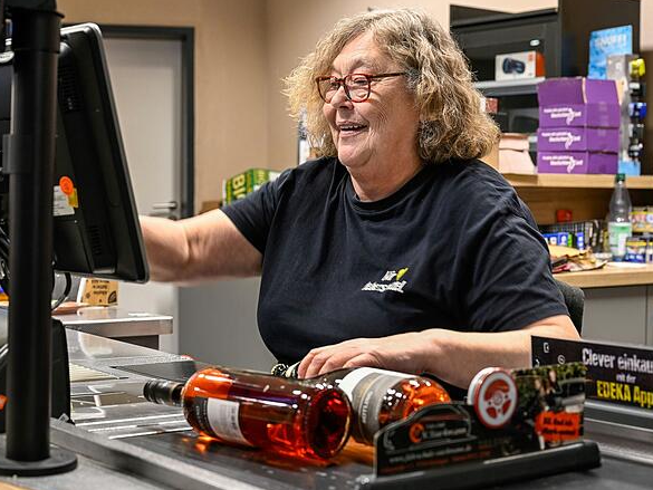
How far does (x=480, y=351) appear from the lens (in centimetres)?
176

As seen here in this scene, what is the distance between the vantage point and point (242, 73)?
820 cm

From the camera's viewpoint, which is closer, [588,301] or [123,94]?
[588,301]

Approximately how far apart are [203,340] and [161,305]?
9.9 inches

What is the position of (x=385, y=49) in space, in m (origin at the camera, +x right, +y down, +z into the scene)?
(0.12, -0.38, 2.18)

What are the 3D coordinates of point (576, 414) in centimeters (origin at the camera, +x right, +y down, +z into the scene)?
(26, 18, 117)

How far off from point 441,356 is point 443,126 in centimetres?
62

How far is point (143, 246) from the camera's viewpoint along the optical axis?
1.43m

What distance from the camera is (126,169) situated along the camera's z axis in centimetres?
139

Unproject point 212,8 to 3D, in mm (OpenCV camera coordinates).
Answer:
(-814, -1693, 7967)

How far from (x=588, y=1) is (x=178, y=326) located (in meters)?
2.45

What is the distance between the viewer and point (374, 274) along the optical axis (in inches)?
81.5

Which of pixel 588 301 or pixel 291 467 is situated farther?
pixel 588 301

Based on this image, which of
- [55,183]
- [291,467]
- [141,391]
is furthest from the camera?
[141,391]

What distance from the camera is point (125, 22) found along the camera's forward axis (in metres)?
7.61

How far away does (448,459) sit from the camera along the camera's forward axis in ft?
3.40

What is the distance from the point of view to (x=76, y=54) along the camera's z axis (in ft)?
4.46

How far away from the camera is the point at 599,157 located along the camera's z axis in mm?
4646

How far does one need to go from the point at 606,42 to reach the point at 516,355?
3682 millimetres

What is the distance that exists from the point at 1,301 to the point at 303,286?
1311 mm

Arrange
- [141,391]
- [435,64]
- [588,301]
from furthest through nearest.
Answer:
[588,301], [435,64], [141,391]

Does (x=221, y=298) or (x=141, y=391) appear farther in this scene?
(x=221, y=298)

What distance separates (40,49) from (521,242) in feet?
3.38
